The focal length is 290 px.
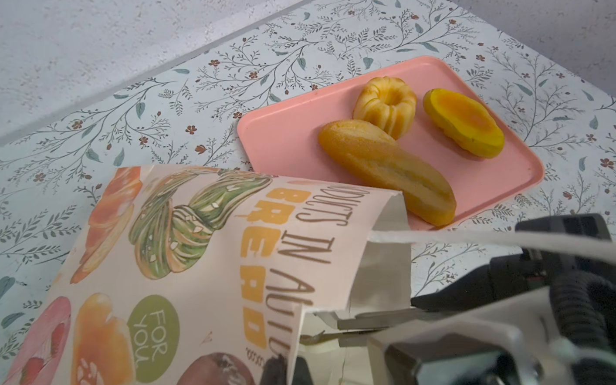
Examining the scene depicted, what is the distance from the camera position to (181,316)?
0.405ft

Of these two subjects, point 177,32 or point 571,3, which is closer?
point 177,32

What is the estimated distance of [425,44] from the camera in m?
0.589

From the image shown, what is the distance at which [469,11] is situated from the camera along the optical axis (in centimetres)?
71.6

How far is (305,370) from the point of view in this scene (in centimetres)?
8.3

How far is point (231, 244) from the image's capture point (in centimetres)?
12.7

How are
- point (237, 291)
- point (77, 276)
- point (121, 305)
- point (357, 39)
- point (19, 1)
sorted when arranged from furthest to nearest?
point (357, 39), point (19, 1), point (77, 276), point (121, 305), point (237, 291)

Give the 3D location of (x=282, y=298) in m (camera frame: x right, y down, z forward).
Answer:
(-0.010, 0.035, 0.102)

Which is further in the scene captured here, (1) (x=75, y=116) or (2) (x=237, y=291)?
(1) (x=75, y=116)

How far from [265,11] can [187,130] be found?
0.327m

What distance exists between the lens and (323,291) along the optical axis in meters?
0.099

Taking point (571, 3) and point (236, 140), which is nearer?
point (236, 140)

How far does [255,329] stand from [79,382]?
0.111 meters

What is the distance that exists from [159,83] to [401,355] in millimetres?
527

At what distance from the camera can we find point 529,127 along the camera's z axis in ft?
1.637

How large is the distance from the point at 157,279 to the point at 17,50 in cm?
46.9

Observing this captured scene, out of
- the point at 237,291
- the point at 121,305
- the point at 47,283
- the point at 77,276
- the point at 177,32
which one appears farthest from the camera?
the point at 177,32

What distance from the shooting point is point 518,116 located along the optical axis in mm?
510

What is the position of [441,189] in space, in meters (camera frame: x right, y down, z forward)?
(0.157, -0.003, 0.365)

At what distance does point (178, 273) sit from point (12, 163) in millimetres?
443

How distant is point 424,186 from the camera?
0.364 m

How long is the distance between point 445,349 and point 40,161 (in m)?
0.526

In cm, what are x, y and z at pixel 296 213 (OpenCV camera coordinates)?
(-0.6, 0.9, 12.7)
